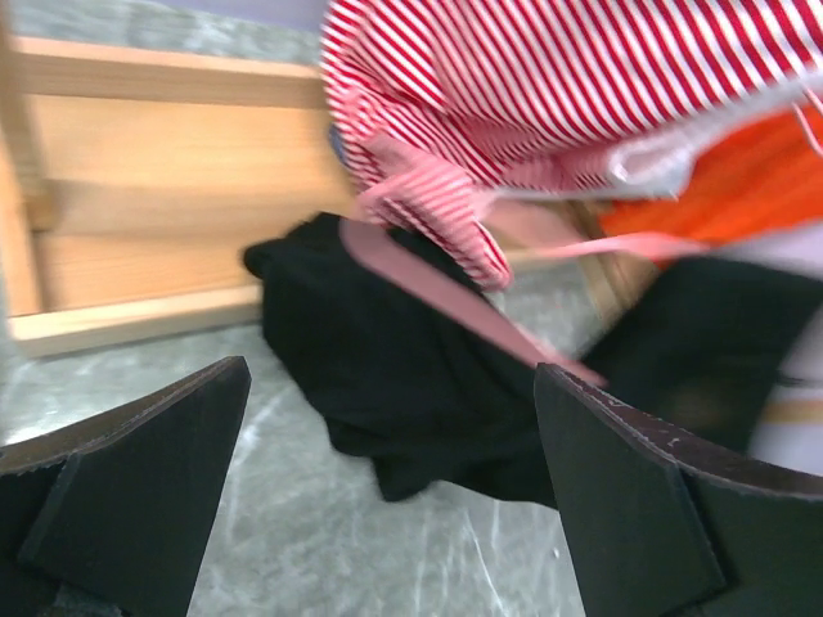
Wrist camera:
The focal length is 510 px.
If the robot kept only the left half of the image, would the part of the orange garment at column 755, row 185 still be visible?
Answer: No.
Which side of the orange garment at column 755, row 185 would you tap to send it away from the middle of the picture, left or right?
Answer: Left.
